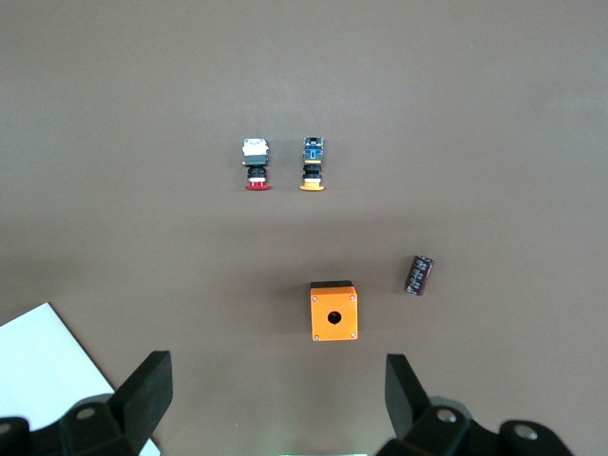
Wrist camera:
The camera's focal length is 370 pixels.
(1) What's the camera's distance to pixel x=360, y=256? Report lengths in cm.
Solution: 62.3 centimeters.
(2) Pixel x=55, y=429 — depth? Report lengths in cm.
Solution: 10.5 centimeters.
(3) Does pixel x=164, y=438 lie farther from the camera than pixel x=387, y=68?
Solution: Yes.
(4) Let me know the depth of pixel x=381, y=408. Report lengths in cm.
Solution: 68.1 centimeters.
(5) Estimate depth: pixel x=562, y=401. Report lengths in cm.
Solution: 68.1 centimeters.
